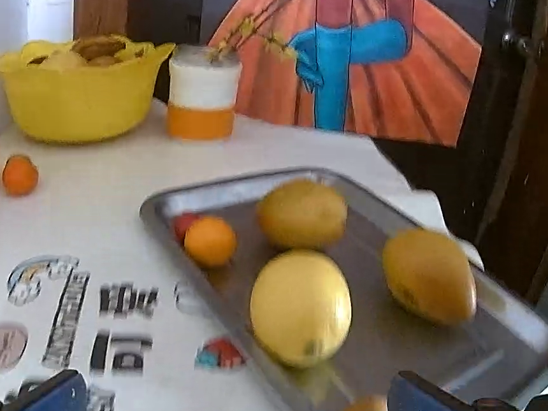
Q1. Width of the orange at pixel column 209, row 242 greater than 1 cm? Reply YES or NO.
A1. YES

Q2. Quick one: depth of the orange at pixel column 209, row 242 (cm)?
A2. 31.4

